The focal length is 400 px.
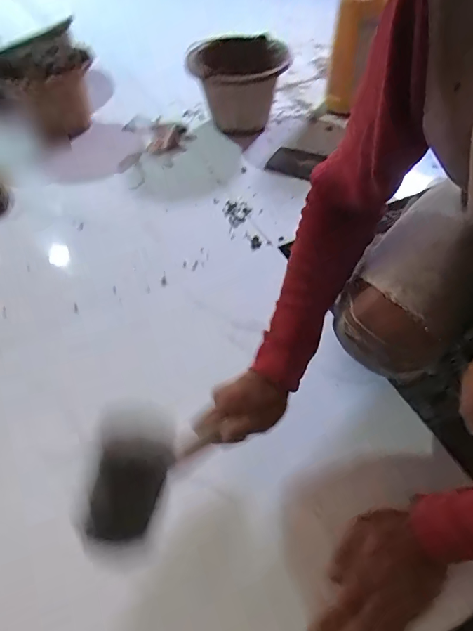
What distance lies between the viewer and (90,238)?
33.21 inches

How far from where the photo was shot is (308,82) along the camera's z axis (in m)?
1.22

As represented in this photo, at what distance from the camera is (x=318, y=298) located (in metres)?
0.45

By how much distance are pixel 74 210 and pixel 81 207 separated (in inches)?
0.73

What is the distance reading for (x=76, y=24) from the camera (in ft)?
3.83

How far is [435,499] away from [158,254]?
0.59 meters

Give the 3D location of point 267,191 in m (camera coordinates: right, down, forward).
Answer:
(0.071, -0.281, 0.915)

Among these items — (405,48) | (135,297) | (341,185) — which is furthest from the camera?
(135,297)

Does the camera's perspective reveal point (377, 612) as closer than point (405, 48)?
No

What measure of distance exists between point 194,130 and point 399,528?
101.8 cm

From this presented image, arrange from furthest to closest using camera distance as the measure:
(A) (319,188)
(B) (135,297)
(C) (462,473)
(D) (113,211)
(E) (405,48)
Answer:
(D) (113,211) → (B) (135,297) → (C) (462,473) → (A) (319,188) → (E) (405,48)

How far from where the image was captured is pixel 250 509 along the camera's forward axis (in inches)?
21.55

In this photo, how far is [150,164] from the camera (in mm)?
976

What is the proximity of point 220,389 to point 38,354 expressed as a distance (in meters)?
0.37

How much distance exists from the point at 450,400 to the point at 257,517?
31.8 cm

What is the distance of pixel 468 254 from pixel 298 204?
0.50 meters

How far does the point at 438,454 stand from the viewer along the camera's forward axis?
545mm

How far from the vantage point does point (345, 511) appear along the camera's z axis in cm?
54.2

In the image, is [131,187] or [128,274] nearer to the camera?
[128,274]

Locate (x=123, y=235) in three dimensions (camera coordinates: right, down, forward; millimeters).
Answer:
(-230, -163, 822)

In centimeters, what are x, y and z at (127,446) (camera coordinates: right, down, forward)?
(-16.3, 19.6, 60.3)

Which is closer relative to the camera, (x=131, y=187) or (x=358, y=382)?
(x=358, y=382)

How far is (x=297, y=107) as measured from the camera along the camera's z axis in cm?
112.9
